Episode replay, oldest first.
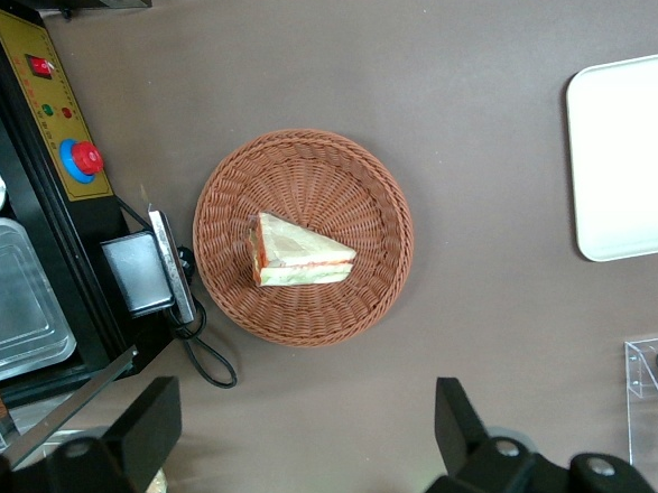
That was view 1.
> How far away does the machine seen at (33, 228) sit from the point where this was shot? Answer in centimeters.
50.4 cm.
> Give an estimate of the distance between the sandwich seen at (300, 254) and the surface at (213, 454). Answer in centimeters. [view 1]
40.3 cm.
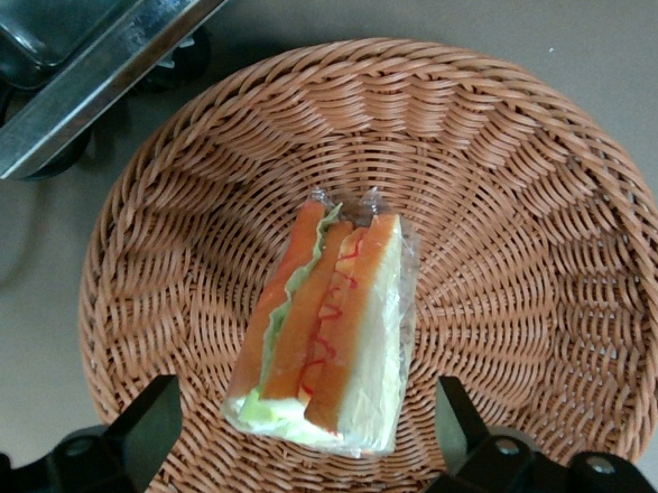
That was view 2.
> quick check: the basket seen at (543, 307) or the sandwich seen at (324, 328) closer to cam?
The sandwich.
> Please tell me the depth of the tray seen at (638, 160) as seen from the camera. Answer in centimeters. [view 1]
57.3 cm.
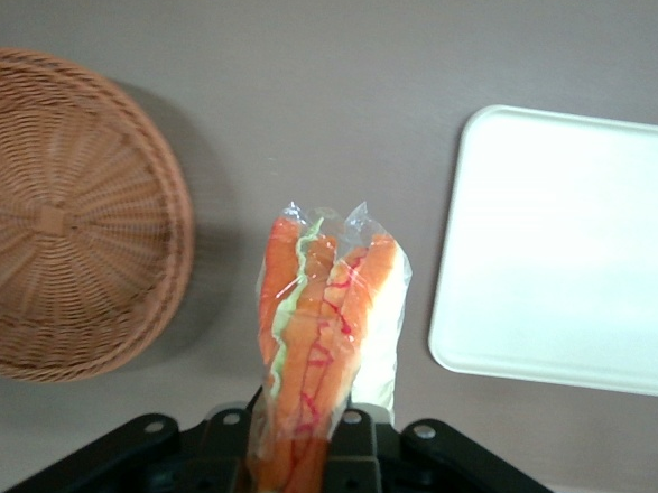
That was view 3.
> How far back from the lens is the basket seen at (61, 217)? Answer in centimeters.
42.0 cm.
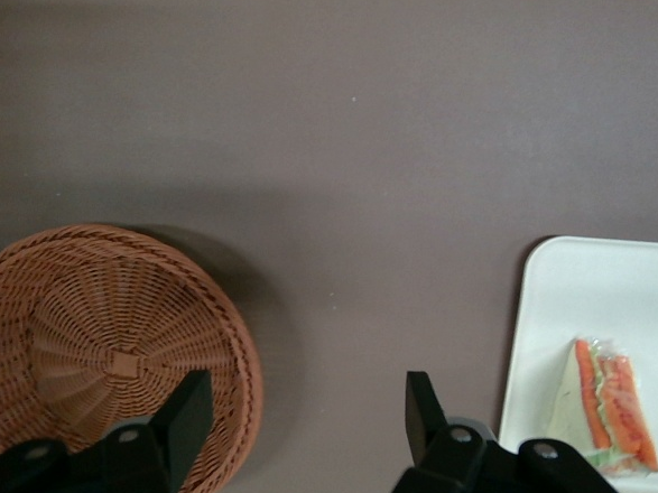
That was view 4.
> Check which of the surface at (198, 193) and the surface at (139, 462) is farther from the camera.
The surface at (198, 193).
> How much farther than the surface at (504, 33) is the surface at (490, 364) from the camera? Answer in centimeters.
5.8 cm.
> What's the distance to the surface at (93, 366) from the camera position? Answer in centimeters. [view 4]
44.5 cm.
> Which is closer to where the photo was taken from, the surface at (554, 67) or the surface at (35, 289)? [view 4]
The surface at (554, 67).
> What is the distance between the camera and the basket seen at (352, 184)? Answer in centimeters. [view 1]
59.2 cm.
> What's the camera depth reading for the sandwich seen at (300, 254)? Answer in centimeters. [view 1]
53.5 cm.
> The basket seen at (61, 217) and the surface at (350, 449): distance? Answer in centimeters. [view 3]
41.8 cm.
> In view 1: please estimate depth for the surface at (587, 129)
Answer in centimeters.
56.9 cm.
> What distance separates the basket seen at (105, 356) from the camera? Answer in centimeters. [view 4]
44.0 cm.
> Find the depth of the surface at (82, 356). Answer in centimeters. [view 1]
54.3 cm.
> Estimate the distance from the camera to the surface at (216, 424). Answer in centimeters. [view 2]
26.7 cm.
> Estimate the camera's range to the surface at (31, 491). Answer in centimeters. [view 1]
10.0 cm.
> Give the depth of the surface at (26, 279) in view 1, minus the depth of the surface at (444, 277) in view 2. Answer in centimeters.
31.9 cm.
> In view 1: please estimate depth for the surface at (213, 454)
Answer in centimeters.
71.2 cm.
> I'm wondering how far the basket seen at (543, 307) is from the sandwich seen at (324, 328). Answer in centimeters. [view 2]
15.2 cm.
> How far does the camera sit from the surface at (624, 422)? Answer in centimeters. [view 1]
65.4 cm.
